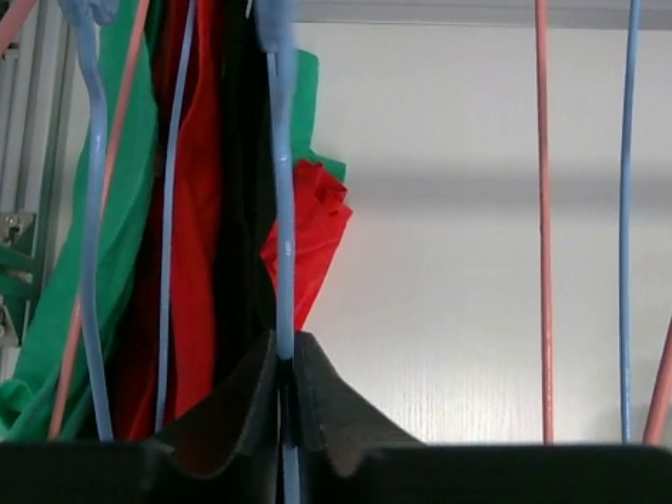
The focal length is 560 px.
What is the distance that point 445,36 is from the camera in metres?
0.593

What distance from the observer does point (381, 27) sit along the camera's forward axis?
59.1 centimetres

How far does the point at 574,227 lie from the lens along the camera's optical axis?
1.832 feet

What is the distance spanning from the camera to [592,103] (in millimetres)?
588

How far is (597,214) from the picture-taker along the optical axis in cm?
56.3

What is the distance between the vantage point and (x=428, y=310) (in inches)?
20.90

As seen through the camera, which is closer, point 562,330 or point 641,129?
point 562,330

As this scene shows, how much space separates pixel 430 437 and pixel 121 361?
32.7cm

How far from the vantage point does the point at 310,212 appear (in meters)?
0.497

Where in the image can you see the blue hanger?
(286, 140)

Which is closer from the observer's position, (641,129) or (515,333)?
(515,333)

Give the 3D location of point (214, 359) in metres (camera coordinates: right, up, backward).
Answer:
(-0.058, -0.051, -0.261)

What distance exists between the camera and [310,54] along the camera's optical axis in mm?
568

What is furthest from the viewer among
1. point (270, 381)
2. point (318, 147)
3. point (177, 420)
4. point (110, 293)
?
point (318, 147)

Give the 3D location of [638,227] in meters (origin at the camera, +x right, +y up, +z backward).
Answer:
(0.292, 0.023, -0.563)

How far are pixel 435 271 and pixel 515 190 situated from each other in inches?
4.52

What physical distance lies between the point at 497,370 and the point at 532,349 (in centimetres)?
4.0

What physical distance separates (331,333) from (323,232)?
9.5 cm
